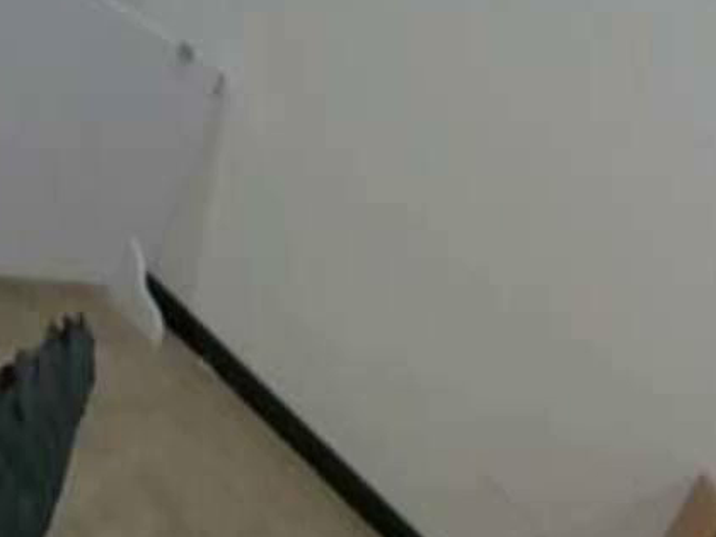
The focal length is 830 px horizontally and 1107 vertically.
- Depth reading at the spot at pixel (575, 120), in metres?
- 1.55 meters.
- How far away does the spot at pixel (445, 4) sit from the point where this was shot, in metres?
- 1.64 meters.
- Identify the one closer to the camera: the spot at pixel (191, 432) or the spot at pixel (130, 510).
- The spot at pixel (130, 510).
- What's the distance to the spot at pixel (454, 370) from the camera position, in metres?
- 1.59 meters.
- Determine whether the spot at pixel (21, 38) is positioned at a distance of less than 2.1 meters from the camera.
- Yes.
